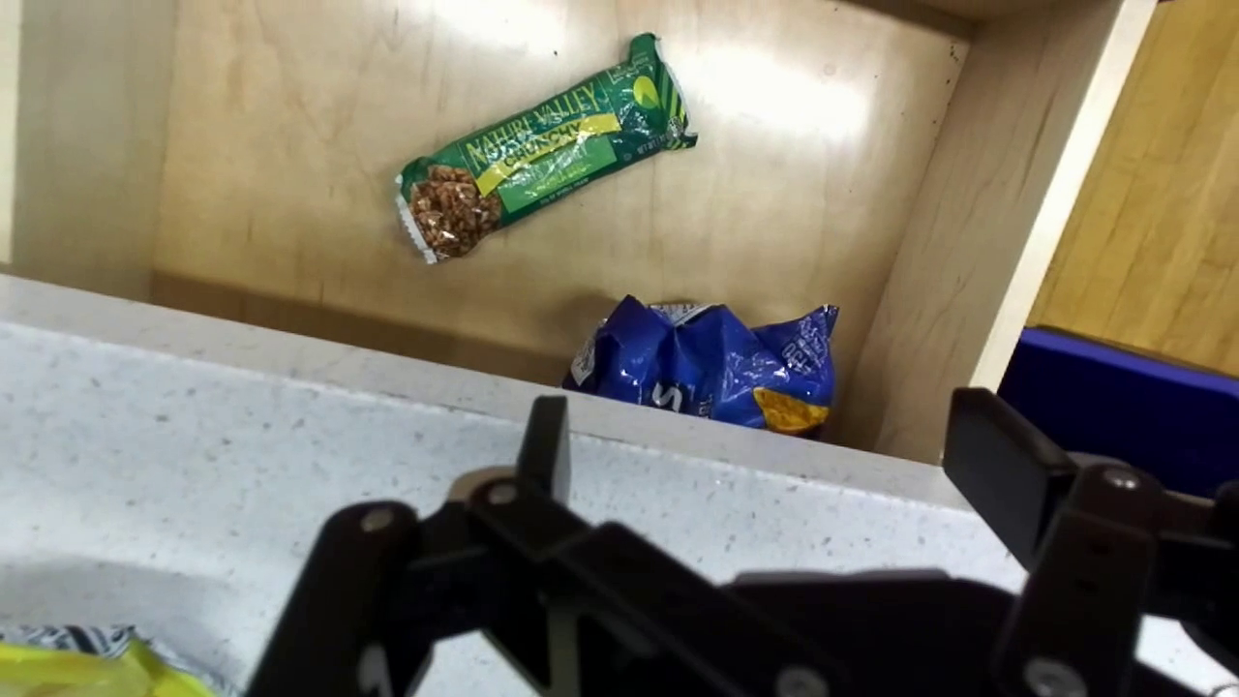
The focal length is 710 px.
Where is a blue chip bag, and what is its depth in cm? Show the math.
Location: (716, 368)
Edges: (573, 359), (834, 372)
Apparent size = √((834 − 573)² + (372 − 359)²) = 261 px
True size ≈ 11.9 cm
Depth = focal length × true size ÷ apparent size = 710 × 11.9 ÷ 261 = 32.4 cm
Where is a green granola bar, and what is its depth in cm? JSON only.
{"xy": [547, 149], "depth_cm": 31.0}
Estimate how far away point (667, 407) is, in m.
0.304
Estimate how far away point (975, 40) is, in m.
0.337
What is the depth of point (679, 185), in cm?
33.8
